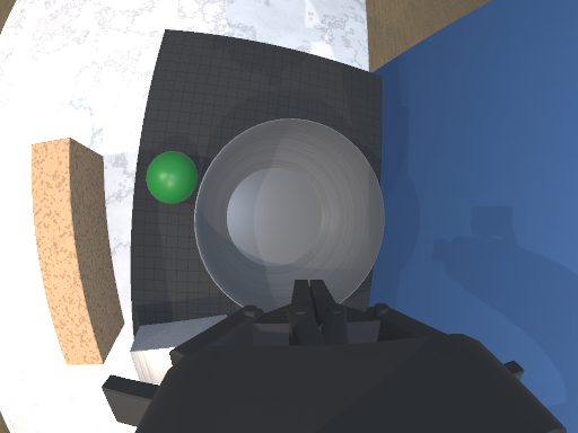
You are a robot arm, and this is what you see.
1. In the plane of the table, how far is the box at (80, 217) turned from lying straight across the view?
85 degrees.
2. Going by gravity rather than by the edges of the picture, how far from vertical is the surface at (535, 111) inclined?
0 degrees.
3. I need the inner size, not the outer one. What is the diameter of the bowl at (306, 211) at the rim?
9.2 inches.
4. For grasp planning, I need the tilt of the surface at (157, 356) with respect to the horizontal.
0 degrees.
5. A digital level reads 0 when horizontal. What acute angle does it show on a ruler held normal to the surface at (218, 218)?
44 degrees.
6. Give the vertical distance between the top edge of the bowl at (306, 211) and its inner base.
3.9 inches.
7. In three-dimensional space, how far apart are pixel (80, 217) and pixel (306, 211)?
12.1 inches.
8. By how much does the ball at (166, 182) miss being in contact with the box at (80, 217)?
2.7 inches.
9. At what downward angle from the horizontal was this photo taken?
71 degrees.
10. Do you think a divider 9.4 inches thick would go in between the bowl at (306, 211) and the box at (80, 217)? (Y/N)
N.
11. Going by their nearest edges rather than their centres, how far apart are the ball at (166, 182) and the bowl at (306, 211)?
0.6 inches.
